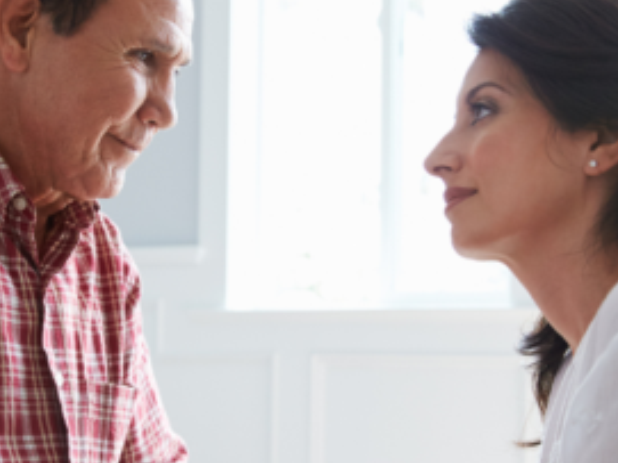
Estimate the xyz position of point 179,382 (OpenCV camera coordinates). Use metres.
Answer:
(-0.37, 0.43, 3.27)

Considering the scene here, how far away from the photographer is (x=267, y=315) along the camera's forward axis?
10.4 feet

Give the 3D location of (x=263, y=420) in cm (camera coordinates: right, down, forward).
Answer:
(-13, 52, 316)

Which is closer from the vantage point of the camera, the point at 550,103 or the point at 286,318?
the point at 550,103

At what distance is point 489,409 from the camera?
2888 millimetres

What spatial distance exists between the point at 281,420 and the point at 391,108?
2.98 feet

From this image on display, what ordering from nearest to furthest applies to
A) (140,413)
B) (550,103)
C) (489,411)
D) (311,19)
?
(550,103), (140,413), (489,411), (311,19)

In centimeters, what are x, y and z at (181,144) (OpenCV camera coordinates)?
(-37, -25, 333)

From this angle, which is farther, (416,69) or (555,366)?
(416,69)

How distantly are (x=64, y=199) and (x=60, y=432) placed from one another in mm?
272

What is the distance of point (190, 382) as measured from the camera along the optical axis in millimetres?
3258

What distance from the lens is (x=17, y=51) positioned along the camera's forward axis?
1211 mm

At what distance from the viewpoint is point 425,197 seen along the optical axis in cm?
322

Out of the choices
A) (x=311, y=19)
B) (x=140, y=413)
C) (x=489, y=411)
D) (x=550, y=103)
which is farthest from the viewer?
(x=311, y=19)

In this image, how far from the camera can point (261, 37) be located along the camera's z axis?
3395 mm

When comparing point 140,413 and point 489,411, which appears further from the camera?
point 489,411

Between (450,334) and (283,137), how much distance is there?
832 mm

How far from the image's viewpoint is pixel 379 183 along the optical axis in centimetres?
328

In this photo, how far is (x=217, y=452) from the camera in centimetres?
321

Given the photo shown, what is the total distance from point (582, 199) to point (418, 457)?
1.94 metres

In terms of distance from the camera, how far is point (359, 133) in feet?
10.9

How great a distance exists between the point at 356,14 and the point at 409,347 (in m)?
1.00

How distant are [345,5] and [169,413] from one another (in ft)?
4.22
